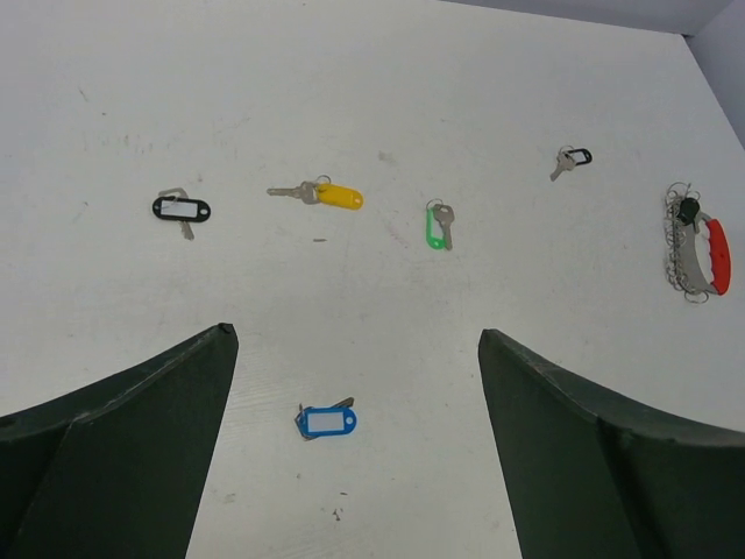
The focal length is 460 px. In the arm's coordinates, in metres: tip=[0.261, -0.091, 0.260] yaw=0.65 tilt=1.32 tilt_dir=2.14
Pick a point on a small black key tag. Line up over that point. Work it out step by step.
Small black key tag: at (171, 209)
Going straight down, the gripper lands at: (271, 423)
Offset right in the image ≈ -0.105 m
Offset up in the image ≈ 0.175 m
Image right, in the arm's axes = (cos(yaw), sin(yaw)) = (cos(0.65), sin(0.65)) = (0.796, 0.605)
Image up, in the arm's axes = (-sin(yaw), cos(yaw)) = (-0.605, 0.796)
Move = offset right * image right + offset up * image up = -0.105 * (0.796, 0.605) + 0.175 * (-0.605, 0.796) = (-0.189, 0.076) m
Target = tip + move = (0.261, -0.091) + (-0.189, 0.076) = (0.072, -0.015) m
Length of the move = sqrt((-0.189)^2 + 0.076^2) = 0.204 m
Lined up before moving (within 0.02 m)? 0.204 >= 0.02, so no
